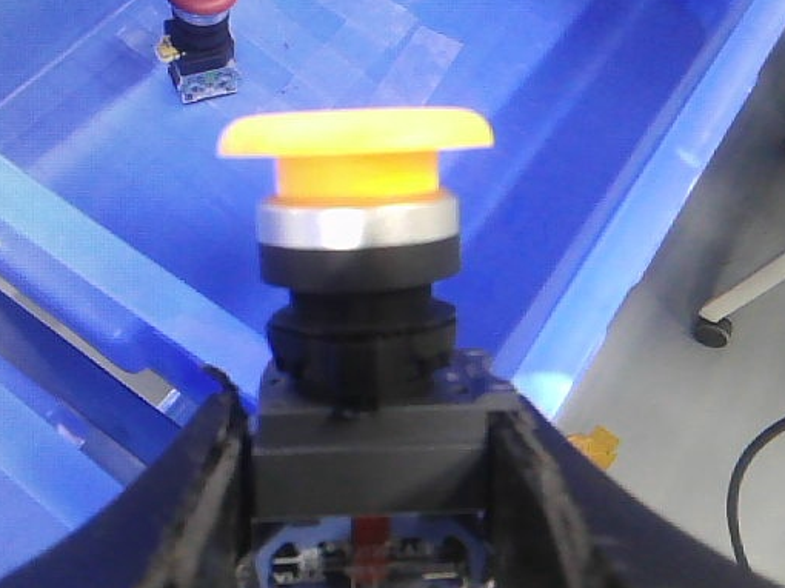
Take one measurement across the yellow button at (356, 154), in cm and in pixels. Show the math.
Real size ≈ 1.3 cm
Opposite edges: (354, 110), (359, 201)
Size in the image = sqrt((359 - 354)^2 + (201 - 110)^2) = 91 px
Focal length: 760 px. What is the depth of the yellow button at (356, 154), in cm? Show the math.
Depth = focal length * real size / size in the image = 760 * 1.3 / 91 = 10.9 cm
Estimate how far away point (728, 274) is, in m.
1.41
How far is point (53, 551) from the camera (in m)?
0.08
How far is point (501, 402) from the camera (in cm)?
11.1
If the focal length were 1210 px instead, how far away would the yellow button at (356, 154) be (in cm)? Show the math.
Depth = focal length * real size / size in the image = 1210 * 1.3 / 91 = 17.3 cm
